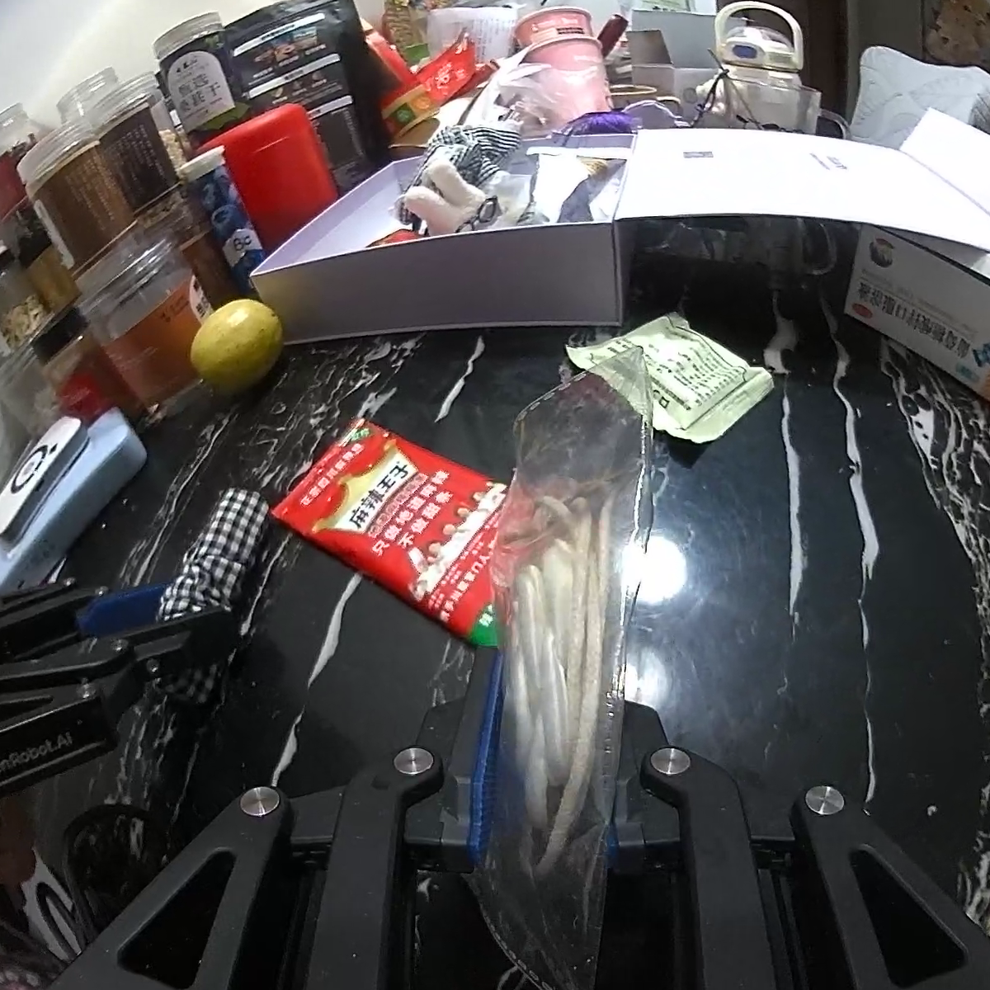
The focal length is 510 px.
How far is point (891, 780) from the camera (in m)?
0.110
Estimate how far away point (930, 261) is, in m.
0.167
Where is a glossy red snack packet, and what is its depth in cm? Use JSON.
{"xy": [397, 511], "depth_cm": 18.0}
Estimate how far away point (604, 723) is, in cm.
8.2
